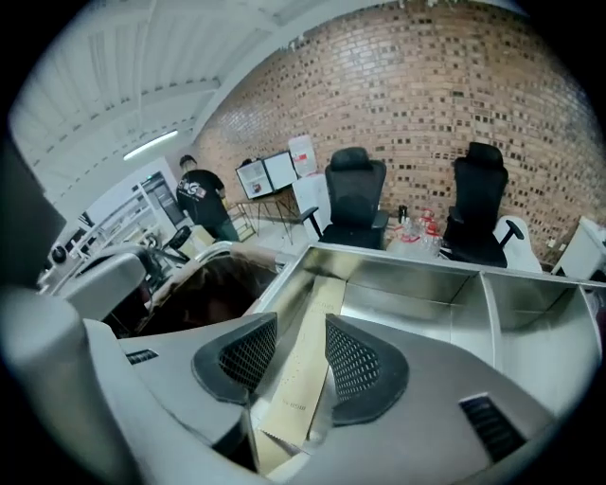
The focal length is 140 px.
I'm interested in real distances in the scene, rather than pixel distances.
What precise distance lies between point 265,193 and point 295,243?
46.05 inches

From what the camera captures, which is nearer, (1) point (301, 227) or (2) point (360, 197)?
(2) point (360, 197)

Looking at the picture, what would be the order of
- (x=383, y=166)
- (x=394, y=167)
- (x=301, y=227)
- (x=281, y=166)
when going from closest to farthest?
(x=383, y=166)
(x=394, y=167)
(x=281, y=166)
(x=301, y=227)

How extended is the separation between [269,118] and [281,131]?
1.212 ft

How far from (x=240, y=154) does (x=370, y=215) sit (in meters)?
3.439

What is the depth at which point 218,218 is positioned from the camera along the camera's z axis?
193.7 cm

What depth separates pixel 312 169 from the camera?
6.803 ft

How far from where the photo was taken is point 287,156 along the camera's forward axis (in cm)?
229.2

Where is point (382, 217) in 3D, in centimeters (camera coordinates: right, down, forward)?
(70.5, -24.1, 105.2)

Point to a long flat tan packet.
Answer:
[308, 370]

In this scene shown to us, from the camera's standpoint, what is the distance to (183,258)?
162.1 cm

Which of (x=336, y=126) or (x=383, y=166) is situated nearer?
(x=383, y=166)

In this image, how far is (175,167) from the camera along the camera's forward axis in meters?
4.119

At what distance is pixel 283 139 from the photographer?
7.445 feet

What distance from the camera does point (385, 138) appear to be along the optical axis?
139.7 centimetres

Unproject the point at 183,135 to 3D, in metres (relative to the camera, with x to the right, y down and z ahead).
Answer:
(-4.117, -4.047, 3.577)

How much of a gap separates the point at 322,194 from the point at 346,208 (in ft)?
2.478

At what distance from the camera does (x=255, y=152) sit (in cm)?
283.5
